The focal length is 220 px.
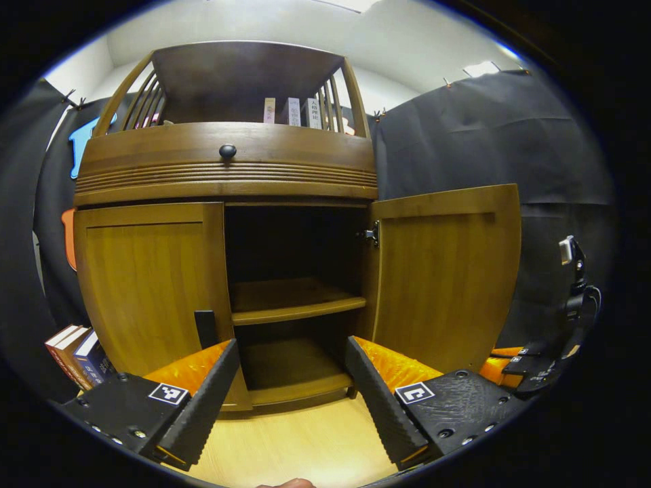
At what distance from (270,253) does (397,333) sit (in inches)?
18.88

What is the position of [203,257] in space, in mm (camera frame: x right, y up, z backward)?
(-193, -24, -306)

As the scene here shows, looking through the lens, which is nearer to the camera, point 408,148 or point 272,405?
point 272,405

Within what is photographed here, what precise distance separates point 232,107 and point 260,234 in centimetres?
63.6

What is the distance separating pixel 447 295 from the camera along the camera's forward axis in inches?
10.89

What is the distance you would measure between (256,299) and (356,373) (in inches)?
15.03

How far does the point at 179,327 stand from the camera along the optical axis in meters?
0.29

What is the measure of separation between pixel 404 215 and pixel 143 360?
58.4cm

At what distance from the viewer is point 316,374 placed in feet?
1.76

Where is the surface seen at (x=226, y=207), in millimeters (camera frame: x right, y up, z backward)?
(-162, 69, -325)

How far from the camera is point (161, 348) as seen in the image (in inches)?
10.71

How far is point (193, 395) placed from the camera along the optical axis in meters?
0.06

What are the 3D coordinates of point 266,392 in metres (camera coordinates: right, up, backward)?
(-0.140, -0.447, -0.433)

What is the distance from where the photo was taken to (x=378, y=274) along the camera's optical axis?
1.370 ft

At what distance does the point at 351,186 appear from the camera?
40.3cm

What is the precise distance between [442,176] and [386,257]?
30.61 inches

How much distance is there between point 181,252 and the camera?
0.29 metres

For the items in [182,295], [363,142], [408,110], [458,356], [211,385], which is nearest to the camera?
[211,385]

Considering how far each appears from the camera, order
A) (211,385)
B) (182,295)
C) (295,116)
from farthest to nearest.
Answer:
(295,116), (182,295), (211,385)

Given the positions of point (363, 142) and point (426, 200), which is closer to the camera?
point (426, 200)

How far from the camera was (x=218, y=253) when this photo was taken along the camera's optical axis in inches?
12.41

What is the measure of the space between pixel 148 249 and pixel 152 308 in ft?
0.39

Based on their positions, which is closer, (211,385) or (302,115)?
(211,385)
